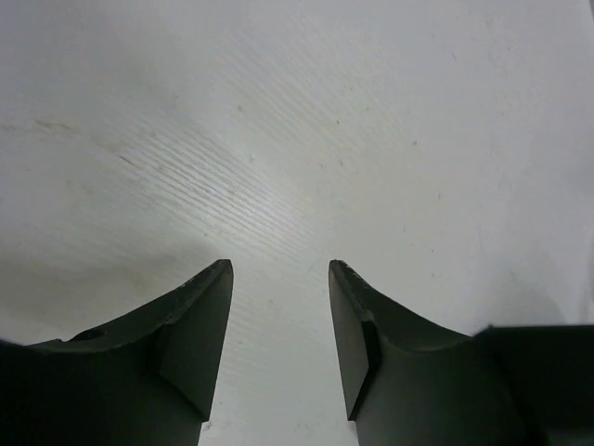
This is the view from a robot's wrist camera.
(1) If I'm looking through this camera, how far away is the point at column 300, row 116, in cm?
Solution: 20.2
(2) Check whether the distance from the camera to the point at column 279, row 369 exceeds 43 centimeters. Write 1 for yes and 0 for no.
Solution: 0
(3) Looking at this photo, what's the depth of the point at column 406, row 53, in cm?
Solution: 25.1
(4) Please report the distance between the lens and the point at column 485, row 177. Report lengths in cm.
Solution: 33.5
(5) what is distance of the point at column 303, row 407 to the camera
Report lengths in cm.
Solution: 22.6
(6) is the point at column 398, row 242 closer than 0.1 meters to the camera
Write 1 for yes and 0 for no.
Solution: 0
